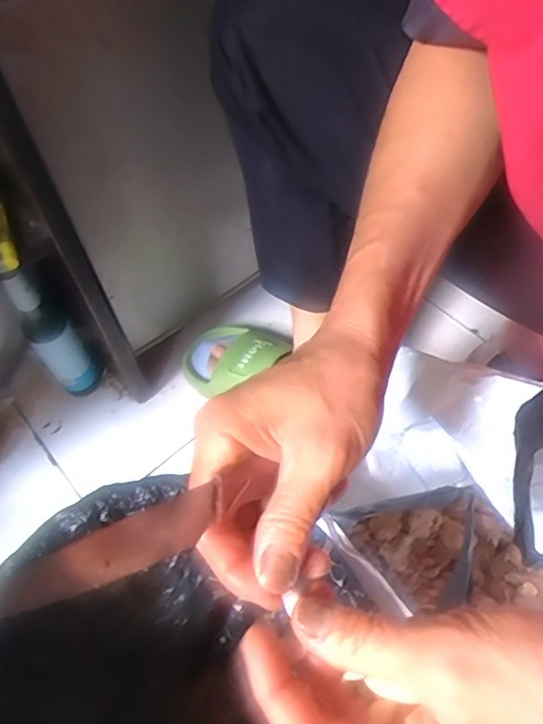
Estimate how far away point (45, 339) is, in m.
0.618
